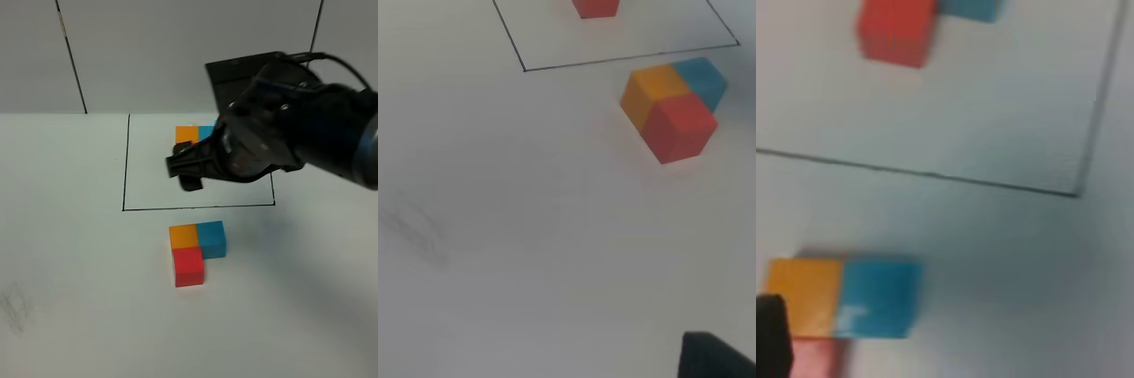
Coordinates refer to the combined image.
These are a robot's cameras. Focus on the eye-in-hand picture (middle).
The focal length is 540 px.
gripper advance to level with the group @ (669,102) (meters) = 0.336
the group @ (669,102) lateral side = right
